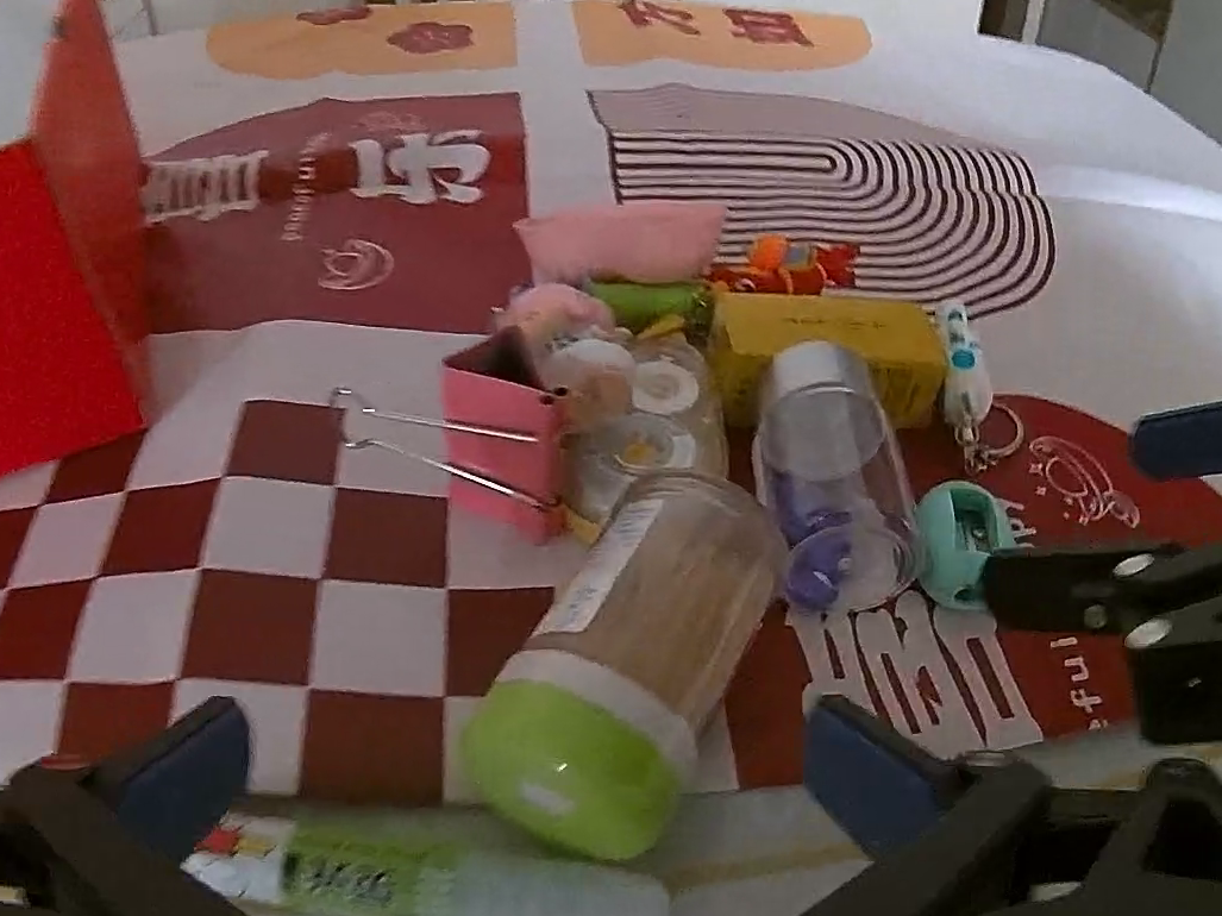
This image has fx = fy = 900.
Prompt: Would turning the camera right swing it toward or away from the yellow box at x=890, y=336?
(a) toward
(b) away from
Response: (a) toward

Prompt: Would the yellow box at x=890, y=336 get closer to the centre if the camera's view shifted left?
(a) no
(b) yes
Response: (a) no

